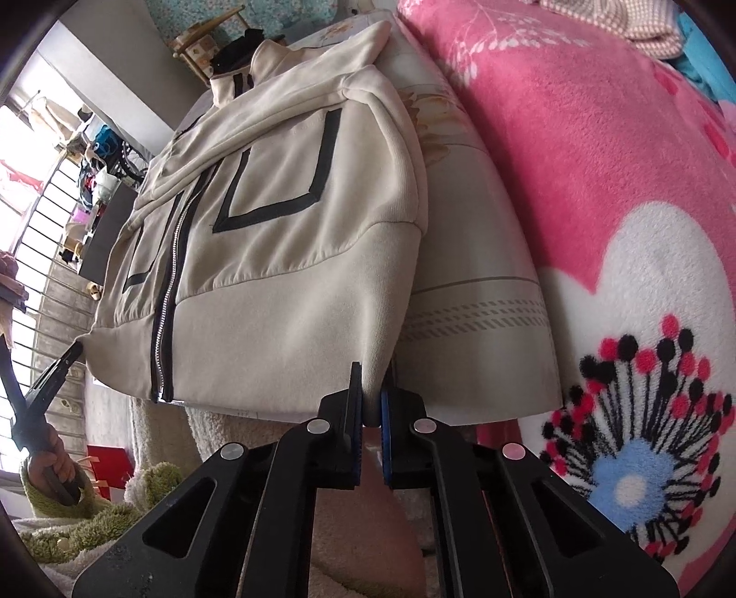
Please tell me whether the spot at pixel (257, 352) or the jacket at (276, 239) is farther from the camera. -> The jacket at (276, 239)
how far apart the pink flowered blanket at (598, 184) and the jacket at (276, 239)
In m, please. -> About 0.210 meters
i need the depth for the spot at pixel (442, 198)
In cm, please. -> About 15.0 centimeters
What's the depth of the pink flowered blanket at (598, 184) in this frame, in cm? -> About 10.7 centimeters
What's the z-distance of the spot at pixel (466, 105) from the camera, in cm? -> About 20.8 centimeters
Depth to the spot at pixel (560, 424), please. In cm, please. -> About 11.6 centimeters
